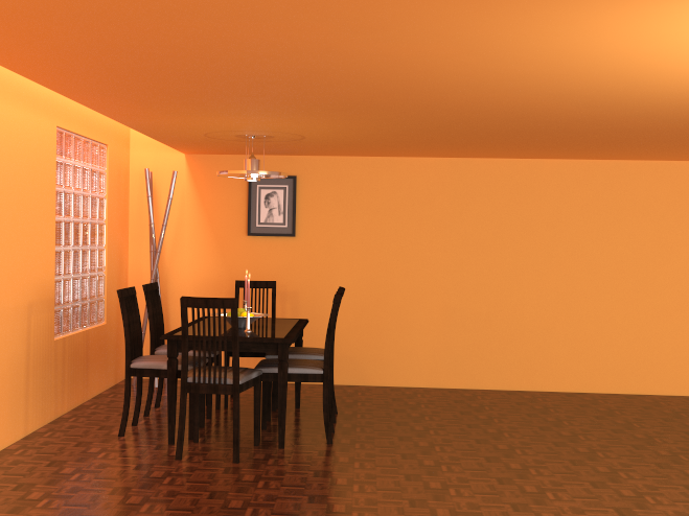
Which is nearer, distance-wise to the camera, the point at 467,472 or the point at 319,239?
the point at 467,472

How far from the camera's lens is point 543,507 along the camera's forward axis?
387 centimetres

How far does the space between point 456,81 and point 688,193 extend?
12.6ft

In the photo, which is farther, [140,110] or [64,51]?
[140,110]

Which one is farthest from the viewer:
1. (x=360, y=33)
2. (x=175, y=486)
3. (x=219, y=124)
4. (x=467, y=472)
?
(x=219, y=124)

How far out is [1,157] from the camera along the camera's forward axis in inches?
177

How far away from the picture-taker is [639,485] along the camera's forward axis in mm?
4282

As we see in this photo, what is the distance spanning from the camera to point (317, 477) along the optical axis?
422 centimetres

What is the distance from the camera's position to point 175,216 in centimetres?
697

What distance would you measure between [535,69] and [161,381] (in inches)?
133

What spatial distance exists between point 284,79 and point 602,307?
403cm

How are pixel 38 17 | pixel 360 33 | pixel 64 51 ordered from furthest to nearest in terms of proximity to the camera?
pixel 64 51, pixel 360 33, pixel 38 17

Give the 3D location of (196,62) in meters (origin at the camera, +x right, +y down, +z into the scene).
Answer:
(-0.53, -0.70, 3.30)

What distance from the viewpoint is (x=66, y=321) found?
220 inches

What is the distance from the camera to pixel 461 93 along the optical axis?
3933 millimetres

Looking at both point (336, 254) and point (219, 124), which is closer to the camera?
point (219, 124)

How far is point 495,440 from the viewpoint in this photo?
16.9ft

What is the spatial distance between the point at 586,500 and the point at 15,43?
9.53 ft

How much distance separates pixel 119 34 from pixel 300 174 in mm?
4089

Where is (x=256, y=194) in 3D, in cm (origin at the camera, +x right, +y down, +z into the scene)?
(-66, -47, 693)

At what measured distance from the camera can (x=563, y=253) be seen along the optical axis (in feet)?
22.7

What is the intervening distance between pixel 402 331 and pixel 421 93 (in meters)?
3.25

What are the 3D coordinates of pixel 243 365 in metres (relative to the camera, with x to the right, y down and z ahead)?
(-0.77, 0.81, 6.98)
